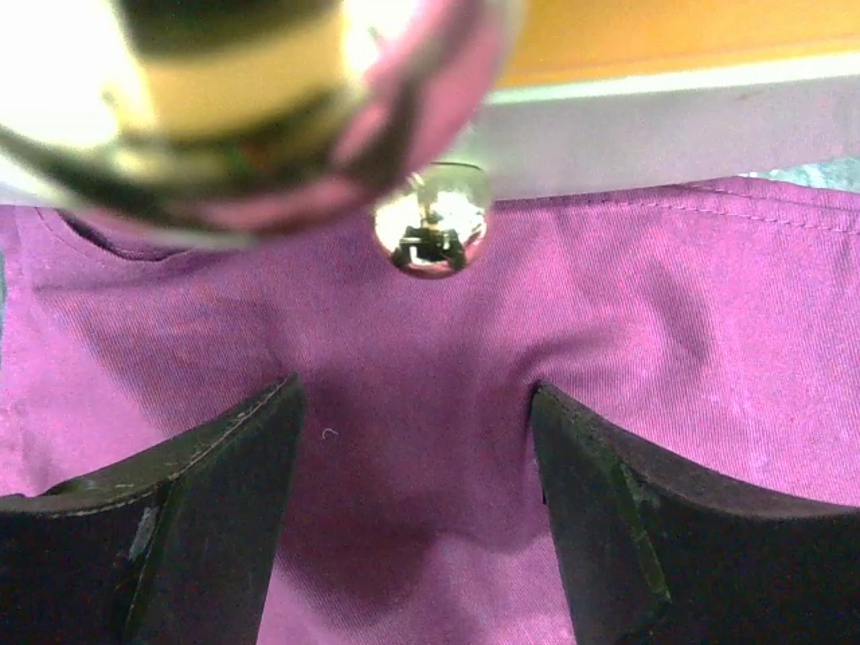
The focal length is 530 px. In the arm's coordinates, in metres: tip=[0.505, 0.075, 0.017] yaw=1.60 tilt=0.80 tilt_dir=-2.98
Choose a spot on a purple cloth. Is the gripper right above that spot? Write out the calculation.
Purple cloth: pixel (691, 309)
Where the gripper would land: (413, 393)
Gap right in the image ≈ 0.074 m
Gap up in the image ≈ 0.025 m
Image right, in the arm's axes = (cos(yaw), sin(yaw)) = (cos(1.60), sin(1.60)) = (-0.029, 1.000)
Image up, in the arm's axes = (-sin(yaw), cos(yaw)) = (-1.000, -0.029)
Move = gap right × image right + gap up × image up = 0.074 × (-0.029, 1.000) + 0.025 × (-1.000, -0.029) = (-0.027, 0.073) m
New position = tip + move = (0.505, 0.075) + (-0.027, 0.073) = (0.478, 0.148) m
Length of the move = √((-0.027)² + 0.073²) = 0.078 m
Lined up (within 0.02 m)? 0.078 ≥ 0.02, so no
